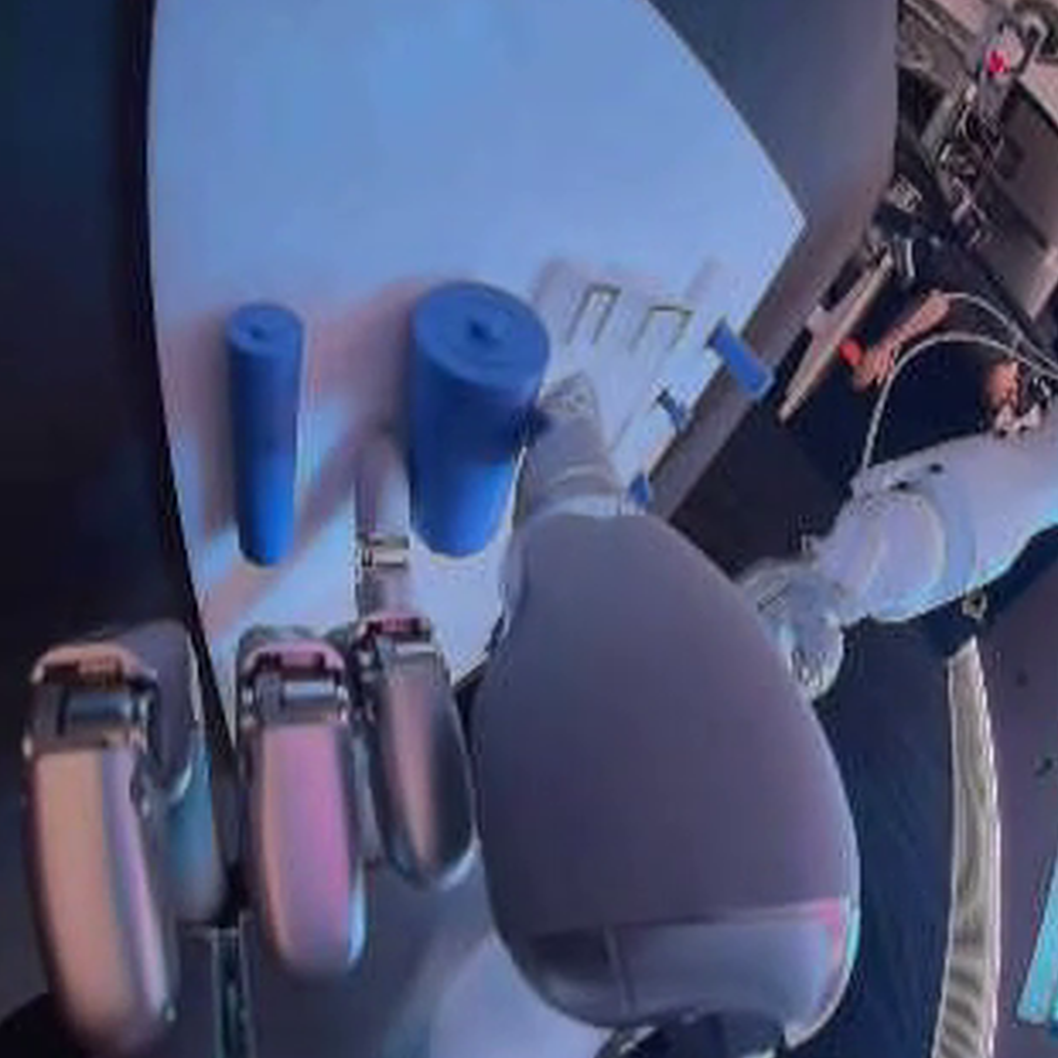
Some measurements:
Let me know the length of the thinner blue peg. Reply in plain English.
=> My estimate is 4.7 cm.
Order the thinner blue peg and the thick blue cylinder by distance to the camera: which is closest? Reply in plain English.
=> The thinner blue peg is closer to the camera.
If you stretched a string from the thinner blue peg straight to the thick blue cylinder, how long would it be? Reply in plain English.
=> 4.6 cm
